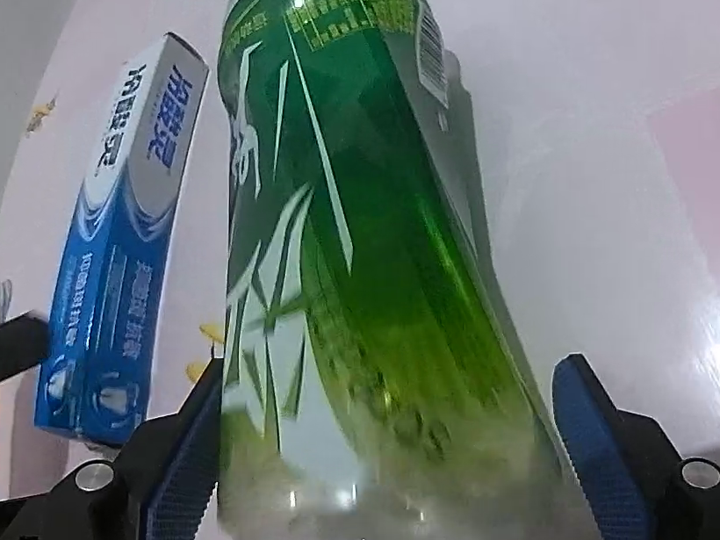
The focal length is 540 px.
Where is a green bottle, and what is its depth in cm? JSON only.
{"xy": [392, 474], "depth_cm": 7.9}
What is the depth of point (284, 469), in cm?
8.1
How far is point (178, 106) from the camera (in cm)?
24.1
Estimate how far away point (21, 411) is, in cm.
26.2
